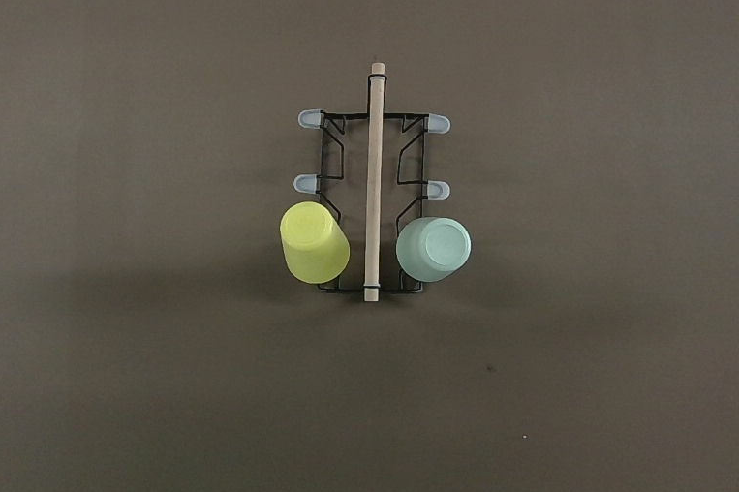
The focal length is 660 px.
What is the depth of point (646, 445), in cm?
81.9
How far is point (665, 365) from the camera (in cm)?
83.7
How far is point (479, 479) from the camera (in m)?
0.817
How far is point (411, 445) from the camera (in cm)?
81.9
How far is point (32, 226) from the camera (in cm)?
84.8
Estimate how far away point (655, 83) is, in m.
0.878
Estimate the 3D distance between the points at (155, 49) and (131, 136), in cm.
12.0
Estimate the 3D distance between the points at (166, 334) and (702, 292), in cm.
68.3
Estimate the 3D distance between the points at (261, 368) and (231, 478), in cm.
13.7
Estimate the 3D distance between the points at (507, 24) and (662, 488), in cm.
61.8
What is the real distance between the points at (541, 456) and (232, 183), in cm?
51.7
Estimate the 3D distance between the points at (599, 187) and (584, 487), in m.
0.374
